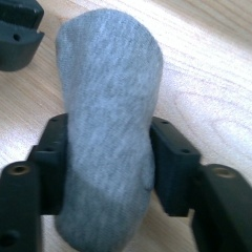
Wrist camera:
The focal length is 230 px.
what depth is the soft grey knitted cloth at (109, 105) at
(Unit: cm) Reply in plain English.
The estimated depth of the soft grey knitted cloth at (109, 105) from the camera is 6.4cm.
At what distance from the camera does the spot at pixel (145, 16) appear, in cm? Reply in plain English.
The estimated depth of the spot at pixel (145, 16) from the camera is 12.4cm.
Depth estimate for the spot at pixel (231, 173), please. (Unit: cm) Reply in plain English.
Relative to the camera, the spot at pixel (231, 173) sits at a depth of 7.1cm.
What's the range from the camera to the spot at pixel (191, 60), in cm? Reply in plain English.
The spot at pixel (191, 60) lies at roughly 12.1cm from the camera.
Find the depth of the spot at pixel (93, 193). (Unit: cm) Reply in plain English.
The range from the camera to the spot at pixel (93, 193) is 5.9cm.
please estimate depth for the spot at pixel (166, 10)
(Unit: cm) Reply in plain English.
From where the picture was taken, the spot at pixel (166, 10) is about 12.4cm away.
